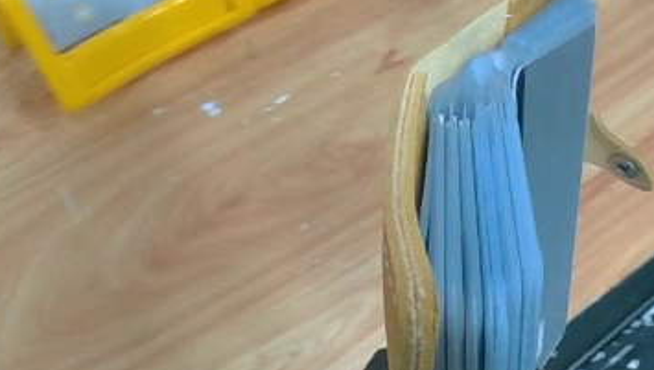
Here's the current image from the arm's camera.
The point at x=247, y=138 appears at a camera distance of 0.48 m.
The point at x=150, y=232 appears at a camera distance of 0.45 m.
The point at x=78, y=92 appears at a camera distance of 0.44 m.
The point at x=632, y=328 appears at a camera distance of 0.50 m.
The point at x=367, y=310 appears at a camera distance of 0.47 m.
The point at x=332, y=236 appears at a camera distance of 0.47 m.
